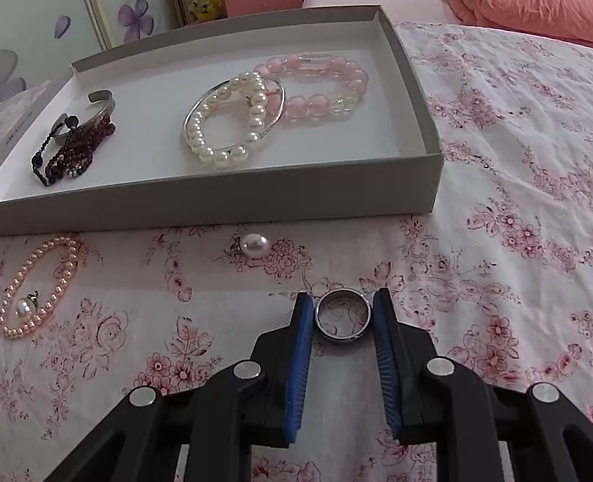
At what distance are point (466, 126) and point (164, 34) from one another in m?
0.276

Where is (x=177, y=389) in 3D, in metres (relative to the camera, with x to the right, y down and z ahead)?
(-0.047, 0.057, 0.120)

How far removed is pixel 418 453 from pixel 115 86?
0.360 metres

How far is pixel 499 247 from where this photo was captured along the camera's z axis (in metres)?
0.132

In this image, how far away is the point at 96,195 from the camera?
14.3 cm

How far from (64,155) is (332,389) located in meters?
0.240

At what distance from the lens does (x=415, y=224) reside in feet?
0.481

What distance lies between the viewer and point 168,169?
0.631ft

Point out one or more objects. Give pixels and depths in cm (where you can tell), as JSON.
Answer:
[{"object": "grey shallow box", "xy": [209, 202], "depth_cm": 14.5}, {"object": "coral duvet", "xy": [548, 2], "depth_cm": 64.8}, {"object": "silver cuff", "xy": [104, 97], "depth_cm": 26.6}, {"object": "pink floral cloth", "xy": [570, 217], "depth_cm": 13.3}, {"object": "pink bead bracelet", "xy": [328, 87]}, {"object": "silver ring", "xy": [343, 315]}]

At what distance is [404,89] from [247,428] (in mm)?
185

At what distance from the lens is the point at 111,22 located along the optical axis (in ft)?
4.068

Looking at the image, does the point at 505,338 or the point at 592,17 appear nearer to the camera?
the point at 505,338

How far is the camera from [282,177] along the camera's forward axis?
131 mm

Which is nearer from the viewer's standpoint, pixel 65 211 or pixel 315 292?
pixel 315 292

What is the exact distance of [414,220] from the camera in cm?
14.7

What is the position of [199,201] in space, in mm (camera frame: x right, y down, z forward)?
(-42, -16, 145)

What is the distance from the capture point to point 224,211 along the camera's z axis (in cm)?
15.0

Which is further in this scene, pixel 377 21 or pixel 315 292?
pixel 377 21
